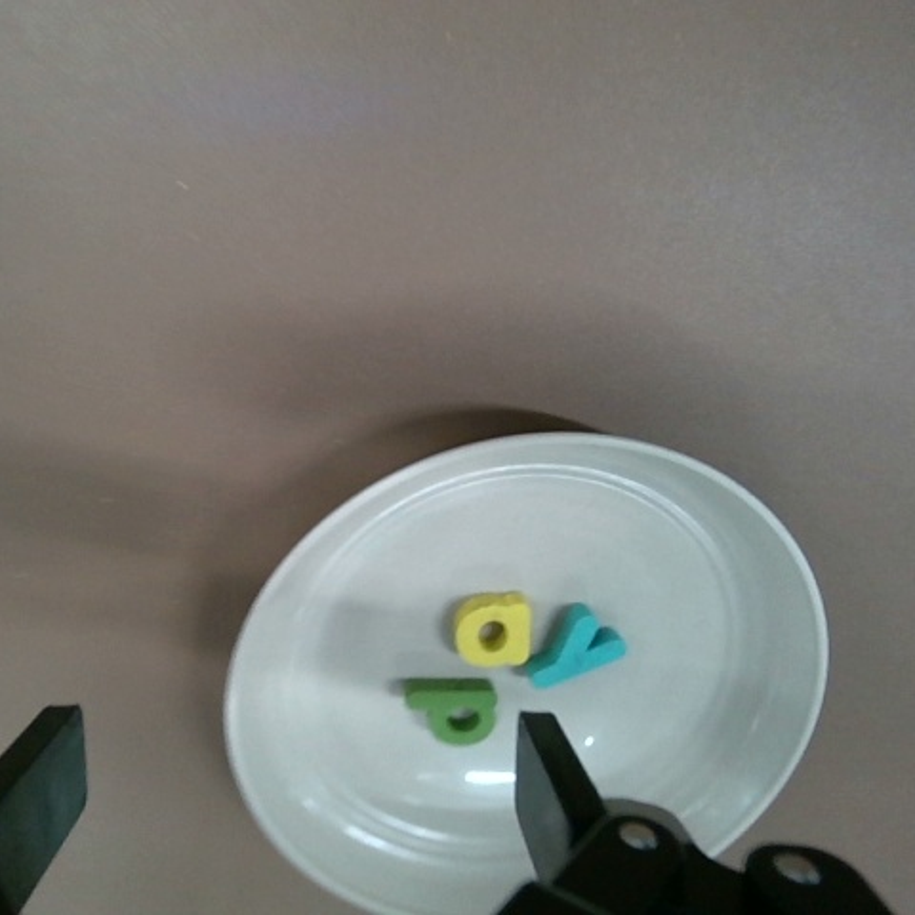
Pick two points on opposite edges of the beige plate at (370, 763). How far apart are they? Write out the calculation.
Physical size ≈ 19.4 cm
Opposite edges: (227, 745), (819, 591)
Size in the image = sqrt((819 - 227)^2 + (745 - 591)^2) = 612 px
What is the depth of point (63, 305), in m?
0.214
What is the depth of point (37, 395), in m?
0.223
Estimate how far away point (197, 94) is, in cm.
19.7
